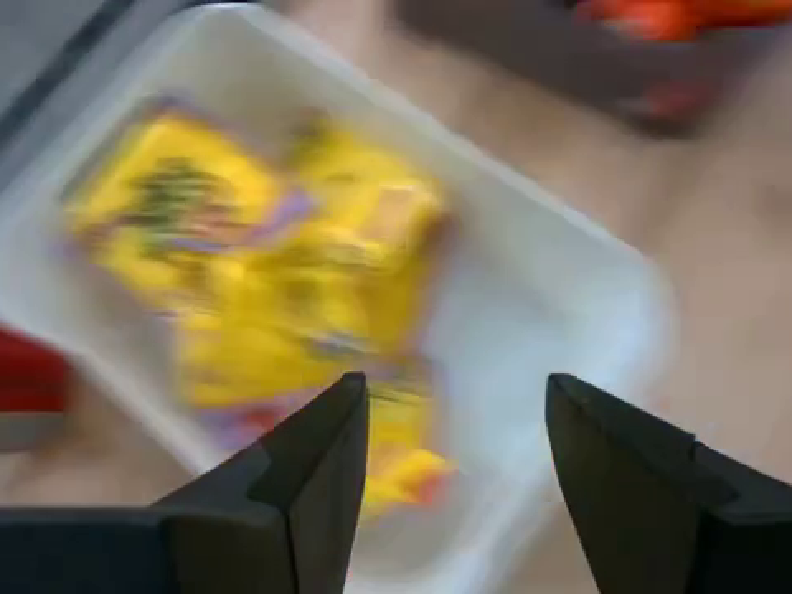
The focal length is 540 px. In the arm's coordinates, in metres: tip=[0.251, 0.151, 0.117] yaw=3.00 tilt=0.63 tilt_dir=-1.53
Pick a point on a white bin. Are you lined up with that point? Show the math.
White bin: pixel (550, 304)
Going straight down, the gripper lands at: (473, 424)
Gap right in the image ~ 0.034 m
Gap up in the image ~ 0.050 m
Image right, in the arm's axes = (cos(yaw), sin(yaw)) = (cos(3.00), sin(3.00)) = (-0.990, 0.141)
Image up, in the arm's axes = (-sin(yaw), cos(yaw)) = (-0.141, -0.990)
Move = gap right * image right + gap up * image up = 0.034 * (-0.990, 0.141) + 0.050 * (-0.141, -0.990) = (-0.041, -0.045) m
New position = tip + move = (0.251, 0.151) + (-0.041, -0.045) = (0.210, 0.106) m
Length of the move = sqrt((-0.041)**2 + (-0.045)**2) = 0.061 m
Lined up (within 0.02 m)? 0.061 >= 0.02, so no
